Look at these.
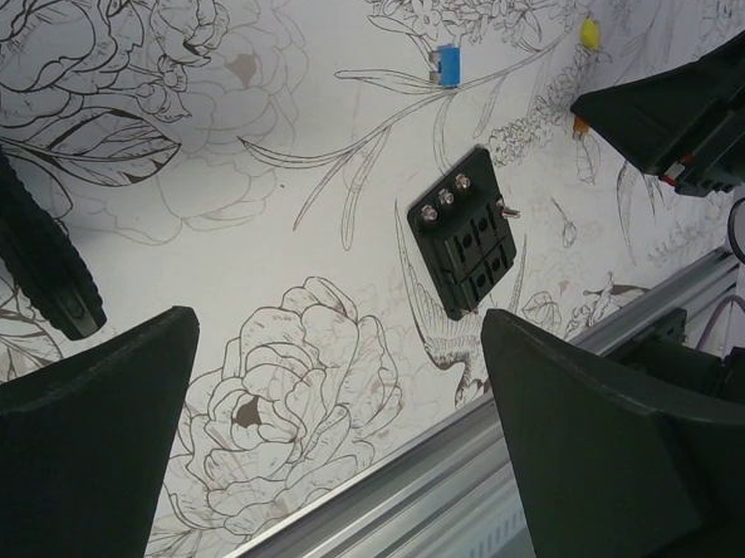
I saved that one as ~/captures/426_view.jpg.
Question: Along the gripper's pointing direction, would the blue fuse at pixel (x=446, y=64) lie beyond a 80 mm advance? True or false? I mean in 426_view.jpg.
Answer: True

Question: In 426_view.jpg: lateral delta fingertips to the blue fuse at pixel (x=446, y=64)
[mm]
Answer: The sideways correction needed to align the end effector with the blue fuse at pixel (x=446, y=64) is 61 mm right.

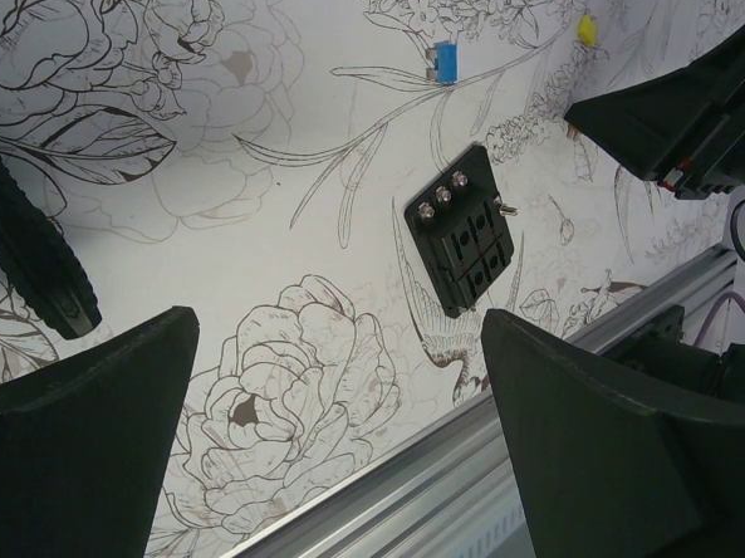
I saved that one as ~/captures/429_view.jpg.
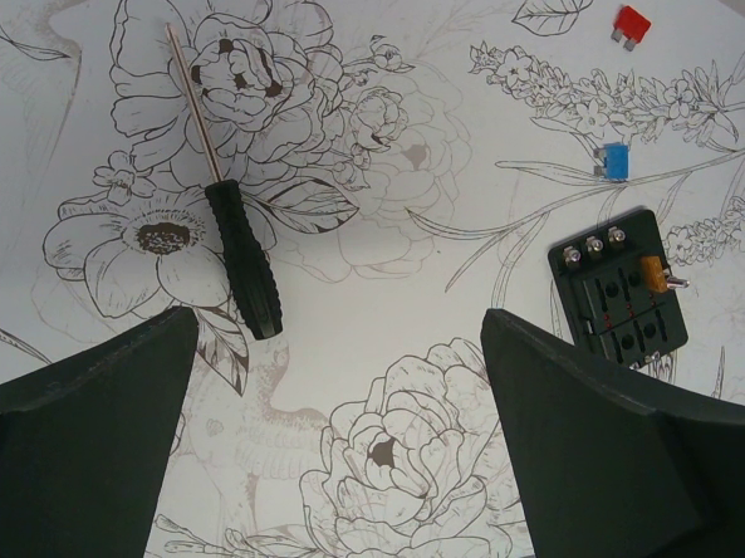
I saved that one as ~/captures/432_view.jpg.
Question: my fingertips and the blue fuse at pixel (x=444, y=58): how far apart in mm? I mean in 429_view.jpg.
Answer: The straight-line distance between the gripper tips and the blue fuse at pixel (x=444, y=58) is 174 mm.

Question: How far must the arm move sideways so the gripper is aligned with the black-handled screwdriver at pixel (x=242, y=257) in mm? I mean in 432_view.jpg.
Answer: Measured sideways from the fingers, the position of the black-handled screwdriver at pixel (x=242, y=257) is 39 mm left.

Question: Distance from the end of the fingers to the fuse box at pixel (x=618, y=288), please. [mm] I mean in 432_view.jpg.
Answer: Measured at the fingertips, my distance to the fuse box at pixel (x=618, y=288) is 186 mm.

